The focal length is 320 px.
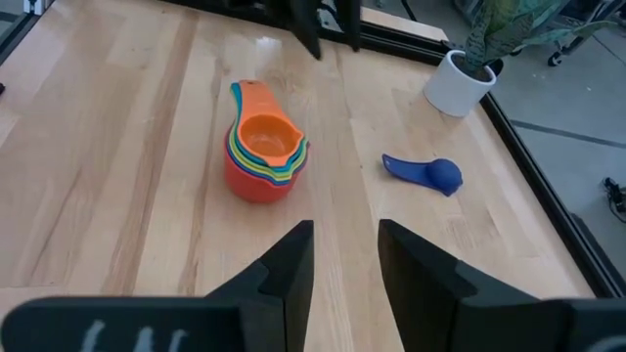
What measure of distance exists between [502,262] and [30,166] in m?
0.518

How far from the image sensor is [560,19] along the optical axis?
2982 millimetres

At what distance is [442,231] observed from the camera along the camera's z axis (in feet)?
1.281

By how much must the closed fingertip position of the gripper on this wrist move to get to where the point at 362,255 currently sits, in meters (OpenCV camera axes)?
(0.041, 0.065, 0.227)

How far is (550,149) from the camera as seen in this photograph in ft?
7.196

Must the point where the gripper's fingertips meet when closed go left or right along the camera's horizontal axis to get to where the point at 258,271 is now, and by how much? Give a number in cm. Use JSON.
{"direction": "left", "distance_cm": 2.2}

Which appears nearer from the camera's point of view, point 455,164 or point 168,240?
point 168,240

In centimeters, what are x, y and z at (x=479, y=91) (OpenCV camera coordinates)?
(27.1, -14.1, 51.3)

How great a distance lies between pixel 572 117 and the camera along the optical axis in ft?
8.503

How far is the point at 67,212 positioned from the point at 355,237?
0.901ft

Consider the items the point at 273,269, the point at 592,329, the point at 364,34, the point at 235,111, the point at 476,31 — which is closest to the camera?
the point at 592,329

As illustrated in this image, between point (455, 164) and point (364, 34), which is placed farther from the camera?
point (364, 34)

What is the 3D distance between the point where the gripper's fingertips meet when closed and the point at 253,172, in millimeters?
196

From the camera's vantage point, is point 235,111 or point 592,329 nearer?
point 592,329

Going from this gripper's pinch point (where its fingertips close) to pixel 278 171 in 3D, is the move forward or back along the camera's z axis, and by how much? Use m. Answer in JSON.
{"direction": "forward", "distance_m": 0.184}

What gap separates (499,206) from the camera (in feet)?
1.474

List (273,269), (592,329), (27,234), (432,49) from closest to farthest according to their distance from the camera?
(592,329) → (273,269) → (27,234) → (432,49)

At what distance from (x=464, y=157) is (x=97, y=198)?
485 mm

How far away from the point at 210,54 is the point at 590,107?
3.593 m

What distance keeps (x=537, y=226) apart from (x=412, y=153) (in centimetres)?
20.7

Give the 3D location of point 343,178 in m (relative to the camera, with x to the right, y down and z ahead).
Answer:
(0.037, 0.001, 0.395)

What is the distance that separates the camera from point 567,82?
3.039 metres

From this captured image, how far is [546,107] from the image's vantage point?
8.473ft

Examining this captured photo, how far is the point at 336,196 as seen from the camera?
1.229 ft

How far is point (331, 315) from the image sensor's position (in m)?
0.289

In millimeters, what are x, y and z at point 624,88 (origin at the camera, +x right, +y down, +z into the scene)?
(3364, -966, 3391)

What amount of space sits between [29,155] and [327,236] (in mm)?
298
